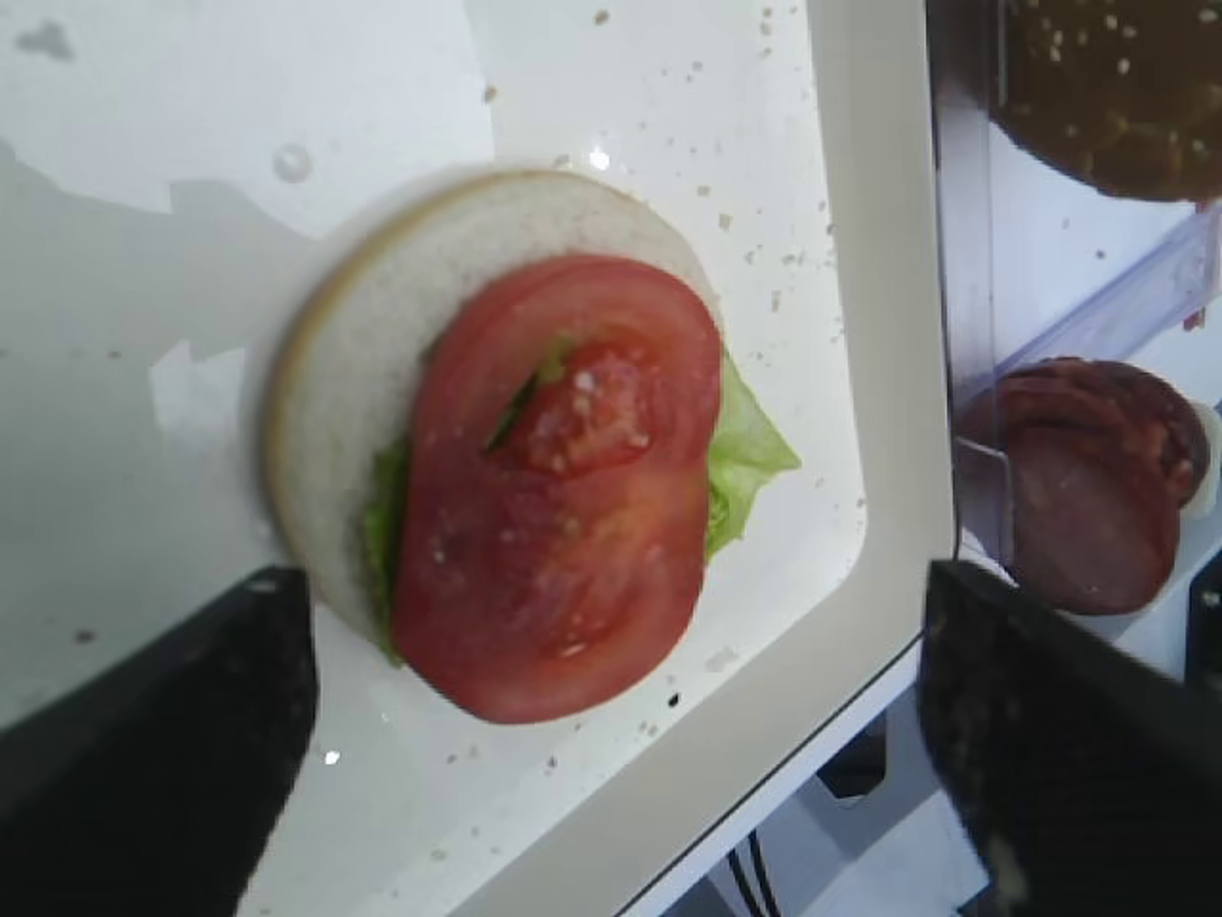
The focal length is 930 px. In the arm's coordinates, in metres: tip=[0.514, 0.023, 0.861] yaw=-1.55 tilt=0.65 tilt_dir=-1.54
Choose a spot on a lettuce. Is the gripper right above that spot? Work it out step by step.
Lettuce: pixel (749, 449)
Spot straight below the gripper: (446, 504)
Offset right in the picture ≈ 0.064 m
Offset up in the picture ≈ -0.004 m
Picture right, in the arm's axes = (cos(yaw), sin(yaw)) = (cos(-1.55), sin(-1.55)) = (0.021, -1.000)
Picture up, in the arm's axes = (-sin(yaw), cos(yaw)) = (1.000, 0.021)
Move = offset right × picture right + offset up × picture up = 0.064 × (0.021, -1.000) + (-0.004) × (1.000, 0.021) = (-0.003, -0.064) m
Target = tip + move = (0.514, 0.023) + (-0.003, -0.064) = (0.511, -0.041) m
Length of the move = √((-0.003)² + (-0.064)²) = 0.064 m
Lined up (within 0.02 m)? 0.064 ≥ 0.02, so no
